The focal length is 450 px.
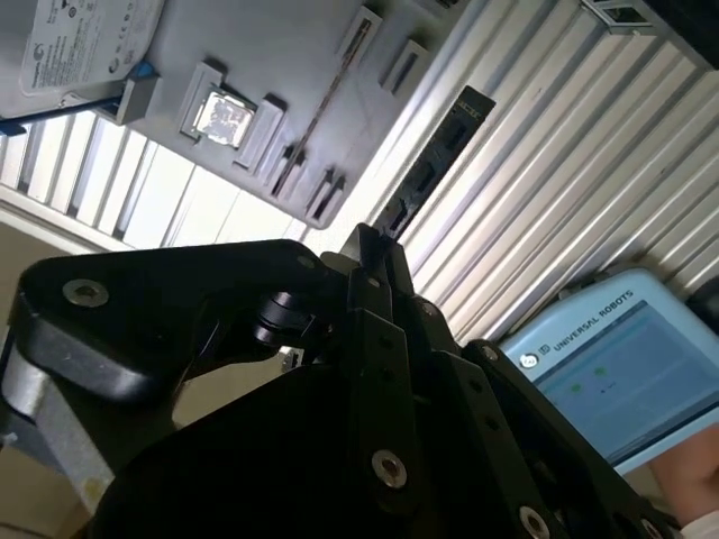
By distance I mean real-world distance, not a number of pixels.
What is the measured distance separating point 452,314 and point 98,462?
37.9cm

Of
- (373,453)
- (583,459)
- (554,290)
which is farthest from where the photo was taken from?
(554,290)

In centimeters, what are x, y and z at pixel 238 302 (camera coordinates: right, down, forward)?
(-2.5, 0.7, 9.4)

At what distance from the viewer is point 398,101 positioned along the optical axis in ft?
1.033

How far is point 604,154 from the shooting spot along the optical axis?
342 millimetres

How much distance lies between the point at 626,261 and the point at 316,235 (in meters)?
0.272

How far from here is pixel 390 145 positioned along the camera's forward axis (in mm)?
340

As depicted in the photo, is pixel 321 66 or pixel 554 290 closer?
pixel 321 66

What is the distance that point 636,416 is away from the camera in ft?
1.427

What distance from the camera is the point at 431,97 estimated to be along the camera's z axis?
12.72 inches

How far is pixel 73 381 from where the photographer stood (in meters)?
0.066

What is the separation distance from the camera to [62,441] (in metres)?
0.065

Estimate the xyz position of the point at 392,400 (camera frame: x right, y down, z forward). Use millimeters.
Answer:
(6, 22, 75)

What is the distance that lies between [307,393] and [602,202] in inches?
14.09

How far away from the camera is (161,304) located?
0.077 meters

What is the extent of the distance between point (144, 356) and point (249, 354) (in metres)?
0.036

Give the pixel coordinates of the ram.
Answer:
(437, 163)

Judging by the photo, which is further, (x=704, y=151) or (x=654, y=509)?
(x=704, y=151)
